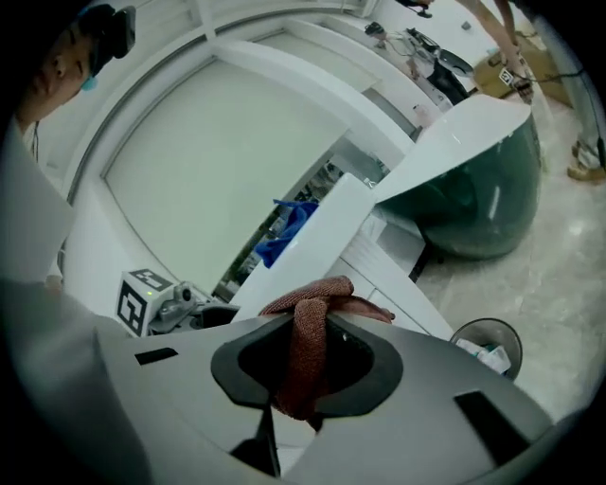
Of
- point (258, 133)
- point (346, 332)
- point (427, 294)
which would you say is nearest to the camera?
point (346, 332)

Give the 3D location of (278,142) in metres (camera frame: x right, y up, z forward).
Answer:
(-0.179, 0.611, 0.774)

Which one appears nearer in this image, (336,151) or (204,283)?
(204,283)

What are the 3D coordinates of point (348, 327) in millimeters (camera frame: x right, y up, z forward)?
(23, -49, 73)

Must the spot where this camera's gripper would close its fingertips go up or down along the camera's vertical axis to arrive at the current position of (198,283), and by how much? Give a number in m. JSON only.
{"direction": "down", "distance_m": 0.199}

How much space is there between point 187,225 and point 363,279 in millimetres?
946

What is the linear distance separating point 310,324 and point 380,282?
6.40 inches

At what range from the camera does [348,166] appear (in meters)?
1.27

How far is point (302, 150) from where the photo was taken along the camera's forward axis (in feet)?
2.62

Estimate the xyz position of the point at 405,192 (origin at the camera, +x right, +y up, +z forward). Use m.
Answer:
(0.191, 0.095, 0.241)

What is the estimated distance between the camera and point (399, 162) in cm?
85.5

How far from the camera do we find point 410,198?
256mm

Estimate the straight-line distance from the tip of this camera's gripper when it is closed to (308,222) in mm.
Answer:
84

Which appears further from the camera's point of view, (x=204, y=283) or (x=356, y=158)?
(x=356, y=158)

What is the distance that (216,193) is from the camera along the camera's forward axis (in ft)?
2.36

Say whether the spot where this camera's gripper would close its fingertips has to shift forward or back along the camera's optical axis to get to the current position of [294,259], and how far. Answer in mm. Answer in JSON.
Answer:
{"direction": "forward", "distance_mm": 37}

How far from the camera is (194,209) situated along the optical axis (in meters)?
0.70

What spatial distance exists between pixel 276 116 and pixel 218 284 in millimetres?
1128

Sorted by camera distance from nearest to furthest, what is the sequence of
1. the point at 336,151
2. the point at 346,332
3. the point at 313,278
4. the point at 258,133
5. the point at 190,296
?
the point at 346,332 → the point at 313,278 → the point at 190,296 → the point at 258,133 → the point at 336,151

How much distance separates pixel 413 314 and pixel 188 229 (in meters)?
1.04

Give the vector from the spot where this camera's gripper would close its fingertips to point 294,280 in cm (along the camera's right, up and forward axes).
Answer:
(-0.7, 1.3, 3.7)

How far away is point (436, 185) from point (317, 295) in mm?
273

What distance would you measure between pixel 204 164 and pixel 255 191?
38.7cm

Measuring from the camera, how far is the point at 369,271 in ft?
0.66

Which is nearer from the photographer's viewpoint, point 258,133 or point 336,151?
point 258,133

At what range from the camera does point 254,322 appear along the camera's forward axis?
0.08 m

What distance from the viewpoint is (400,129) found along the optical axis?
2.501 feet
